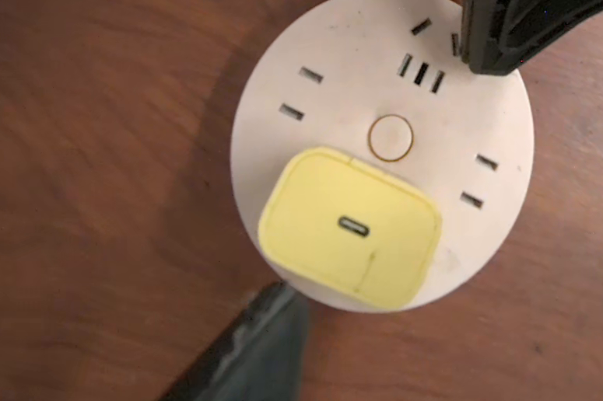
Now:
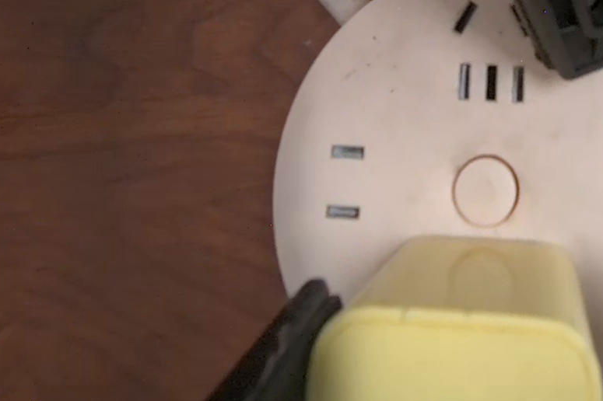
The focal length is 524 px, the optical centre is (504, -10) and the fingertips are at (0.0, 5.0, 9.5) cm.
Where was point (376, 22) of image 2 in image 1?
[363, 3]
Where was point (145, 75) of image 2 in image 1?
out of view
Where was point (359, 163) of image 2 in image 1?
[315, 85]
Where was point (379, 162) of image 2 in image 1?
[329, 90]
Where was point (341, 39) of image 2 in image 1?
[336, 2]
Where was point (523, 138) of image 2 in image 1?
[426, 115]
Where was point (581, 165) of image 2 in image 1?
[454, 147]
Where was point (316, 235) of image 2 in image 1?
[266, 120]
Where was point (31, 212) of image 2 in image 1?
[13, 16]
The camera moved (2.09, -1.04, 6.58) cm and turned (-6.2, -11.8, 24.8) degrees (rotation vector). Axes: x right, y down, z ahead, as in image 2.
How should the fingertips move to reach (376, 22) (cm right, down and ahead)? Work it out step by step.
Match in image 1: (363, 3)
Lens distortion: small
Without the rotation = (363, 3) rotated by (6.2, 11.8, -24.8) degrees = (477, -18)
Disparity in x = 477 - 376 = 101 px
Pixels from centre = 477 - 504 = -27 px
Depth = (focal length * move right - pixels from centre * move ahead) / disparity = (524 * 2.09 - (-27) * 6.58) / 101 = (1095.16 - (-177.66)) / 101 = 1272.82 / 101 = 12.6 cm
Right of the camera = (x - centre x) * depth / focal length = (376 - 504) * 12.6 / 524 = -3.1 cm
Down from the camera = (y - centre y) * depth / focal length = (22 - (-10)) * 12.6 / 524 = 0.8 cm
From the fingertips = (right, down, depth) - fingertips = (-3.1, 0.8, 12.6) - (0.0, 5.0, 9.5) = (-3.1, -4.2, 3.1) cm
Would the fingertips close on that exact spot? no
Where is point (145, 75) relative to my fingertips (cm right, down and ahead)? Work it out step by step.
Match in image 1: out of view, so can't triangulate
Estimated depth: about 15.8 cm
Right of the camera: about -10.9 cm
Down from the camera: about 2.4 cm
From the fingertips = (right, down, depth) - fingertips = (-10.9, 2.4, 15.8) - (0.0, 5.0, 9.5) = (-10.9, -2.6, 6.3) cm
Would the fingertips close on that exact spot? no
